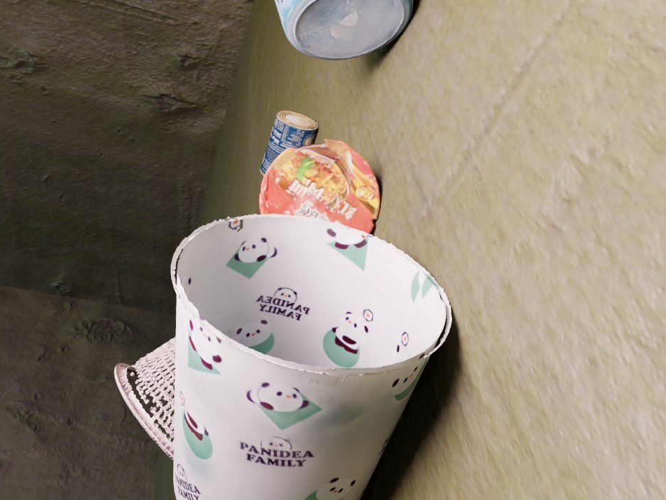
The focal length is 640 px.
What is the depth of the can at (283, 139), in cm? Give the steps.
Endpoints: (284, 110), (264, 174)
Real span ≈ 11.8 cm
Apparent span = √((284 − 264)² + (174 − 110)²) = 67 px
Depth = focal length × real span / apparent span = 640 × 11.8 / 67 = 112.7 cm
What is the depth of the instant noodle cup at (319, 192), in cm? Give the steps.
Endpoints: (260, 187), (379, 188)
Real span ≈ 14.5 cm
Apparent span = √((379 − 260)² + (188 − 187)²) = 119 px
Depth = focal length × real span / apparent span = 640 × 14.5 / 119 = 78.0 cm
